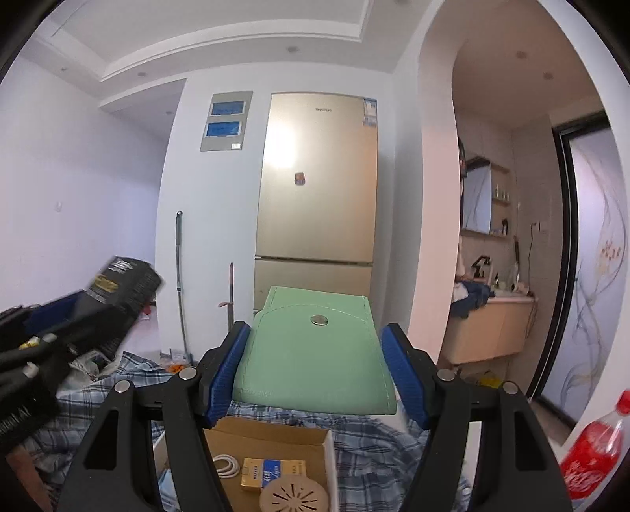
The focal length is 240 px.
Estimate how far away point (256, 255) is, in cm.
104.9
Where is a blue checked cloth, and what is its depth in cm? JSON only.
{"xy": [377, 457], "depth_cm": 27.3}
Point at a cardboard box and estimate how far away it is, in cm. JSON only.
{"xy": [239, 438], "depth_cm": 30.5}
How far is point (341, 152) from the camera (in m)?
1.006
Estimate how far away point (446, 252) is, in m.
1.126
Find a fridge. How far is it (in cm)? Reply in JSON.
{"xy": [318, 182], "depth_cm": 101.9}
